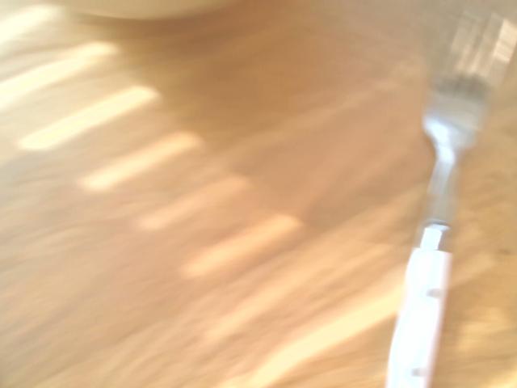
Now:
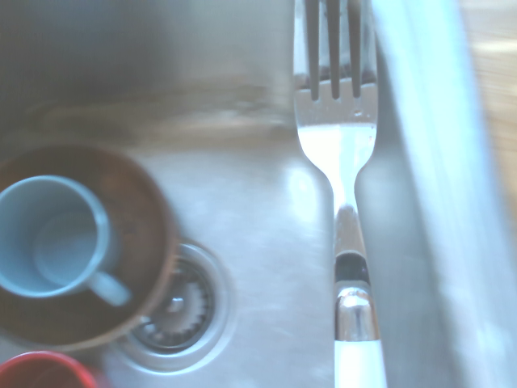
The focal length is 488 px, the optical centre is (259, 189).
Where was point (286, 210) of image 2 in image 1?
out of view
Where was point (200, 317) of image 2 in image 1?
out of view
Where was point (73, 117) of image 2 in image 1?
out of view
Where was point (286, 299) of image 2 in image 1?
out of view
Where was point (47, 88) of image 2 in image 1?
out of view
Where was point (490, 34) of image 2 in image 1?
out of view
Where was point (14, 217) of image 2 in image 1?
out of view
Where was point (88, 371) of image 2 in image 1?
out of view
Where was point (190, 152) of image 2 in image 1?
out of view
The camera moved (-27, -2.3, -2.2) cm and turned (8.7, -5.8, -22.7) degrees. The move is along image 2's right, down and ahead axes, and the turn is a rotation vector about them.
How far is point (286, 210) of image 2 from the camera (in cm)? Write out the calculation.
Match in image 1: out of view, so can't triangulate
Depth by eye ≈ 44.8 cm
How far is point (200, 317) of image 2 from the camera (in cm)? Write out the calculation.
Match in image 1: out of view, so can't triangulate
Depth by eye ≈ 43.4 cm
